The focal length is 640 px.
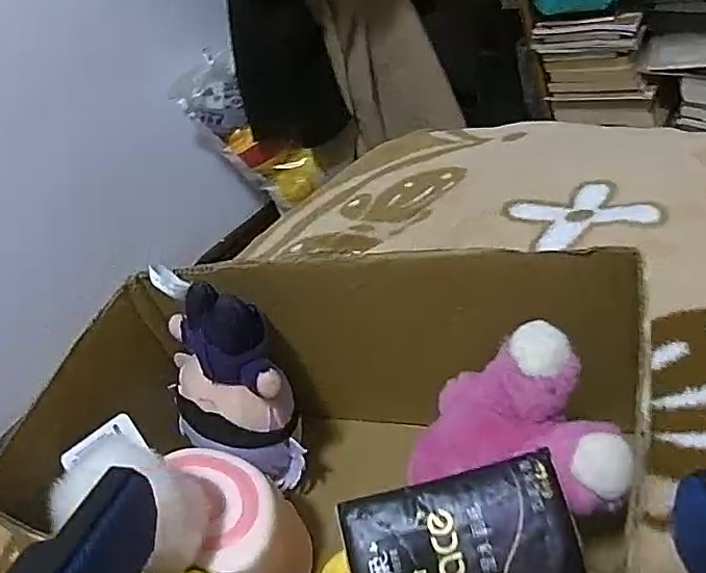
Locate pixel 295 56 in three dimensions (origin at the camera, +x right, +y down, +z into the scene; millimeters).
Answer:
(-106, -401, 1074)

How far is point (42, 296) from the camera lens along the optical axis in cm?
111.3

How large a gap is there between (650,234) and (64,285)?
42.07 inches

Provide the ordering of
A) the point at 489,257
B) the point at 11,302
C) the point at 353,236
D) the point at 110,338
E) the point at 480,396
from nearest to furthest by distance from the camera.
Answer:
the point at 480,396
the point at 489,257
the point at 110,338
the point at 353,236
the point at 11,302

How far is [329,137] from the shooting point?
1176 millimetres

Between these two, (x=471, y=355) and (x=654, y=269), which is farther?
(x=654, y=269)

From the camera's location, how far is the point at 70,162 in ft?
3.617

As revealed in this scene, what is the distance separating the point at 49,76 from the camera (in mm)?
1034

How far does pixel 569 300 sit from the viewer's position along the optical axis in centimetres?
22.4

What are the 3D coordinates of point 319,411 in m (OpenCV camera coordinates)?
(-0.018, 0.066, 0.338)

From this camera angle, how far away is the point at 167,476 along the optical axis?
0.721ft

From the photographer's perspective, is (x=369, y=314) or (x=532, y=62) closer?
(x=369, y=314)

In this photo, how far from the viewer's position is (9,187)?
102.8cm

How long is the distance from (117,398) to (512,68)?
1.068 metres

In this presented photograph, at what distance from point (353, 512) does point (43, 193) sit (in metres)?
1.094

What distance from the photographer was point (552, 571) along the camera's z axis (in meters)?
0.155

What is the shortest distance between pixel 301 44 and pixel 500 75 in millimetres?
387

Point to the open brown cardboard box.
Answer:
(471, 310)
